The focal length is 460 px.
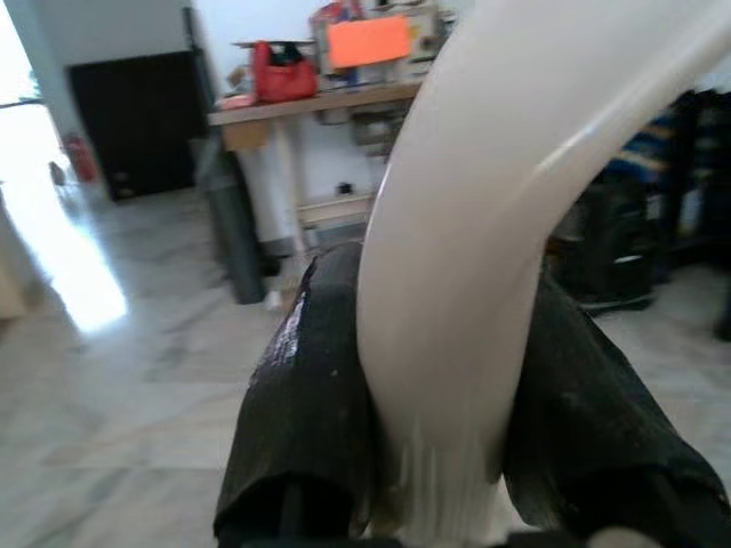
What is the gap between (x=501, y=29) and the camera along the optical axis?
0.062 metres

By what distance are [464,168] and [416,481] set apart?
0.152 ft

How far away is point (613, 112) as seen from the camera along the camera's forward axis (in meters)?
0.067

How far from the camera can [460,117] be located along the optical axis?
0.069m

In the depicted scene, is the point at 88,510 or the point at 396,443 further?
the point at 88,510

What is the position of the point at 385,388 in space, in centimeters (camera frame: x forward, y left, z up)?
(6.0, -0.3, -1.6)

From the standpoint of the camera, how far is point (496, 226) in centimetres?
7.0

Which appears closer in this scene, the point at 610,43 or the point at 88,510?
the point at 610,43

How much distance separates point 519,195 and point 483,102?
0.048 ft

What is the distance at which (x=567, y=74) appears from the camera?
62 mm

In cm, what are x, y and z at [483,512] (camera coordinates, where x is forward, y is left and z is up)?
(7.1, -1.8, -3.8)

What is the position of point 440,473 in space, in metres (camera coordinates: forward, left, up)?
(0.065, -0.010, -0.029)

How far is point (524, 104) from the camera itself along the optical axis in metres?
0.065

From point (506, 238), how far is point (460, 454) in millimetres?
33

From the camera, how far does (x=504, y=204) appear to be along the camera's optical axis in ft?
0.227

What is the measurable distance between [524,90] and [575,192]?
0.022 m

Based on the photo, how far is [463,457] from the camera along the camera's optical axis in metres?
0.064

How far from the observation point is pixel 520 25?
0.060 meters
